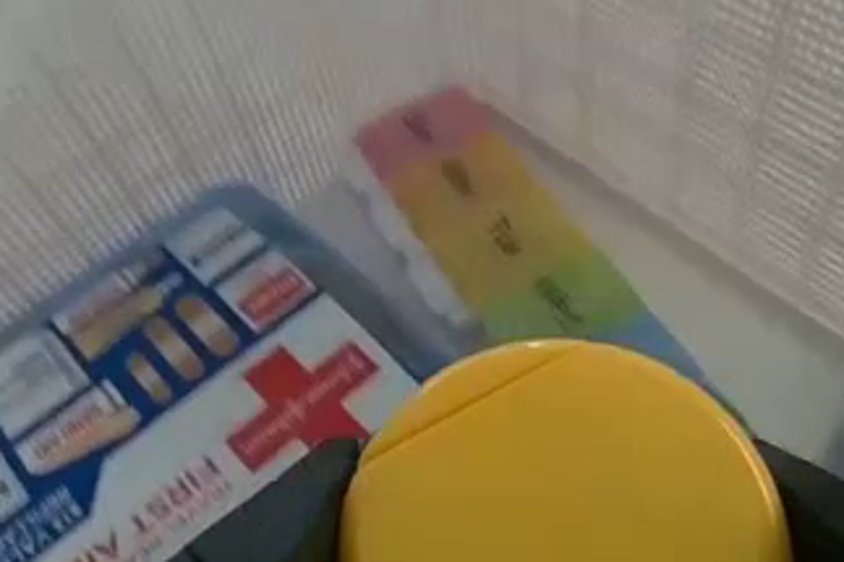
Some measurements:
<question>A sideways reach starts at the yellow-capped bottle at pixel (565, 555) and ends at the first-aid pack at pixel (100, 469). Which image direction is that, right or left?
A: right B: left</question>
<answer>B</answer>
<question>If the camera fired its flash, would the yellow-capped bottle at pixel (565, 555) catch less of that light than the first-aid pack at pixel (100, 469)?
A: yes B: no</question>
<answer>B</answer>
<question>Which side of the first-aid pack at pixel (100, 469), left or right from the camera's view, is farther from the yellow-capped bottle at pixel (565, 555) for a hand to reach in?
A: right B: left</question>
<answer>B</answer>
